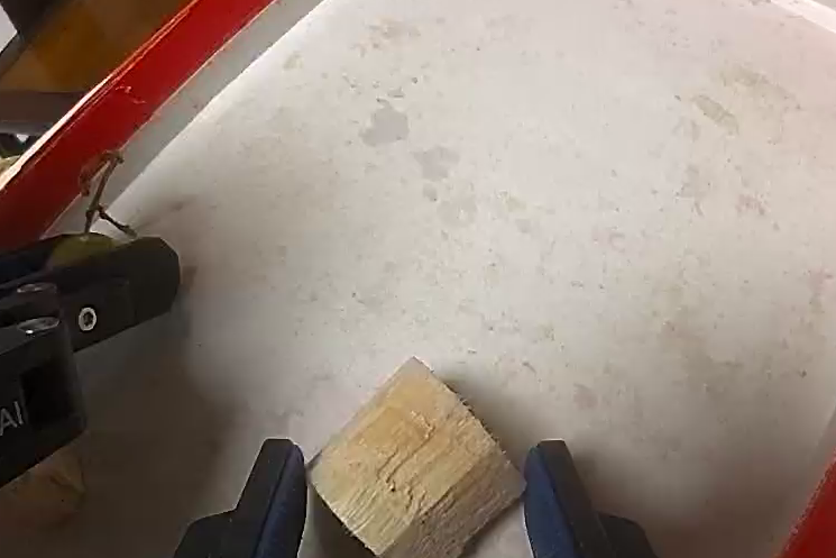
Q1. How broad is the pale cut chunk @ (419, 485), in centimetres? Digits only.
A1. 3.1

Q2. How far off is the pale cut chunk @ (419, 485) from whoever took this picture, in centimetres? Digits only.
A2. 10.8

